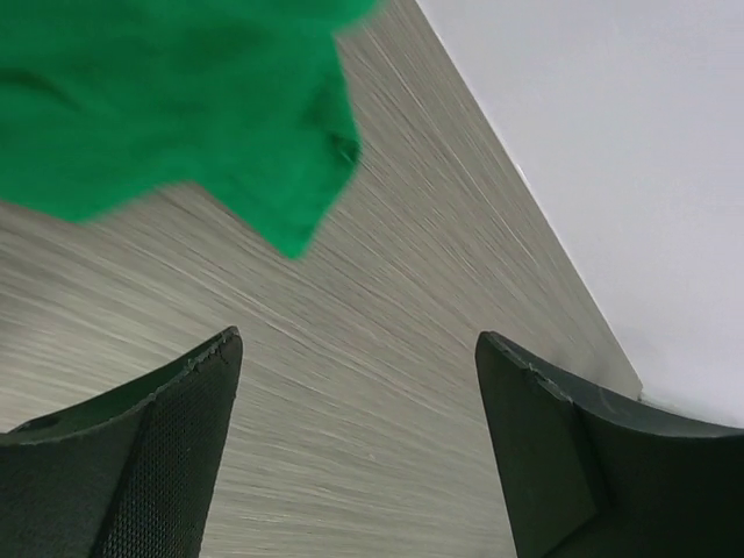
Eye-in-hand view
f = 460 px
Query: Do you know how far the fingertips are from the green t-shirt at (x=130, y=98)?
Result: 0.129 m
